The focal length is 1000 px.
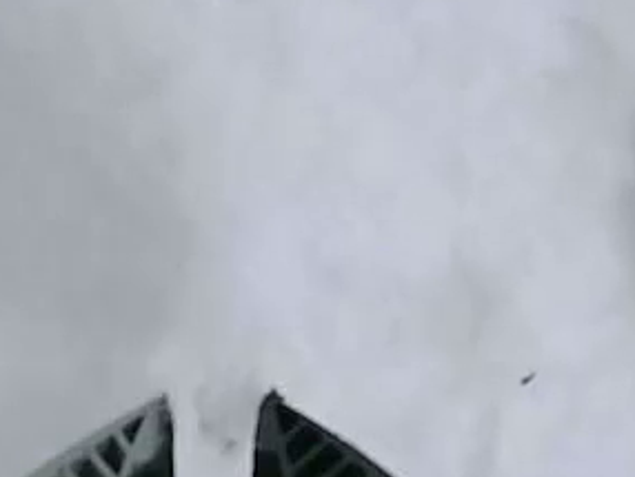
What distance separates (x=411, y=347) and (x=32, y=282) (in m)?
0.053

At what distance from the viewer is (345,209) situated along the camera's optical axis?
0.135 metres

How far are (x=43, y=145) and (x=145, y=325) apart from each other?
2.8 cm

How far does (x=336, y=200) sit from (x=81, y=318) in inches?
1.54

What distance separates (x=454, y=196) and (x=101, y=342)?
0.052 metres

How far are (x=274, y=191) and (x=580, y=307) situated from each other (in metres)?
0.044

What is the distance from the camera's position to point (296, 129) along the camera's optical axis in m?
0.133

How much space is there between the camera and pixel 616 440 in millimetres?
141

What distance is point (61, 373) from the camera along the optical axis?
13.9cm

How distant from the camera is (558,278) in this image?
0.449 feet

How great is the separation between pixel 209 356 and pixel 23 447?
0.100ft

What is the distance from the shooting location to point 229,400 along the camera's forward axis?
140mm

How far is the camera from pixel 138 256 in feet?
0.446

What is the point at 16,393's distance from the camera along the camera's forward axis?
139mm

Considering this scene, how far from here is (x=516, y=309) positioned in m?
0.138

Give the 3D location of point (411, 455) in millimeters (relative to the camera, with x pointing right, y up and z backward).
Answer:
(13, -30, -141)

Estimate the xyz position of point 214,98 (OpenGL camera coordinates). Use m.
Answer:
(-0.014, 0.019, -0.132)

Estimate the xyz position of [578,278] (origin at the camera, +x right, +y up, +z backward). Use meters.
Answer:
(0.035, -0.005, -0.137)
